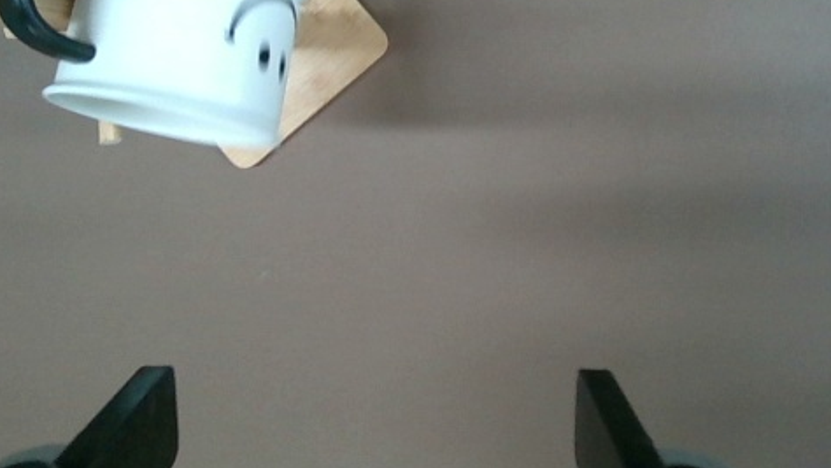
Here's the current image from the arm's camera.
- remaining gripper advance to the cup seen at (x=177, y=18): 0.09 m
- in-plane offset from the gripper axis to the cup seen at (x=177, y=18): 0.08 m to the left, 0.10 m up
